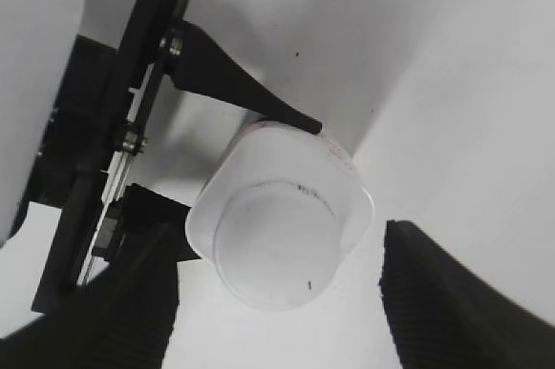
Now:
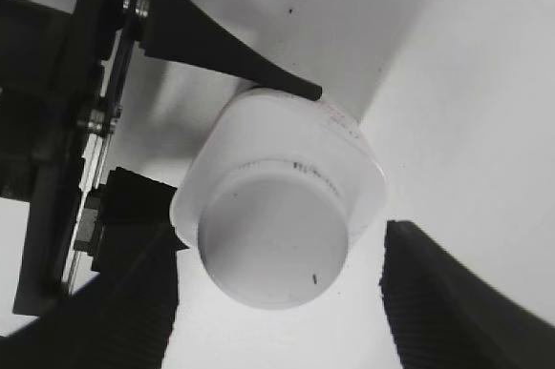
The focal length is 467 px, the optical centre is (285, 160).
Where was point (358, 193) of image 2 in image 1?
[349, 215]
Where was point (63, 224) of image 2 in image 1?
[85, 231]
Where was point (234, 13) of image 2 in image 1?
[247, 54]
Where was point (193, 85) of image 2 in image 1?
[205, 114]
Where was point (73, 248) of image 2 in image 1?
[90, 253]
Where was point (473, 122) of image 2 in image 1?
[453, 162]
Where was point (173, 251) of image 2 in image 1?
on the gripper
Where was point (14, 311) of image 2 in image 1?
[33, 308]
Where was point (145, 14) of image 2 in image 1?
[178, 53]
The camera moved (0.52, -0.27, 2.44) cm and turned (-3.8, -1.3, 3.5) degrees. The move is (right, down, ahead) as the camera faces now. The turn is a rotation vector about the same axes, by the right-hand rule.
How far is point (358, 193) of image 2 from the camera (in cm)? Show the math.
In image 1: (349, 215)
Lens distortion: small
Corrected for the turn = (349, 215) rotated by (3.8, 1.3, -3.5) degrees = (362, 180)
Parallax in y = 180 - 193 = -13 px
Pixels from centre = 180 - 160 = 20 px
Depth = (focal length * move down - pixels from centre * move ahead) / parallax = (467 * (-0.27) - 20 * 2.44) / (-13) = (-126.09 - 48.8) / (-13) = -174.89 / (-13) = 13.5 cm
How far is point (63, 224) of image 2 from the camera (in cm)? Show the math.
In image 1: (85, 231)
Lens distortion: small
Corrected for the turn = (85, 231) rotated by (3.8, 1.3, -3.5) degrees = (103, 211)
Parallax in x = 103 - 63 = 40 px
Pixels from centre = 103 - 285 = -182 px
Depth = (focal length * move right - pixels from centre * move ahead) / parallax = (467 * 0.52 - (-182) * 2.44) / 40 = (242.84 - (-444.08)) / 40 = 686.92 / 40 = 17.2 cm
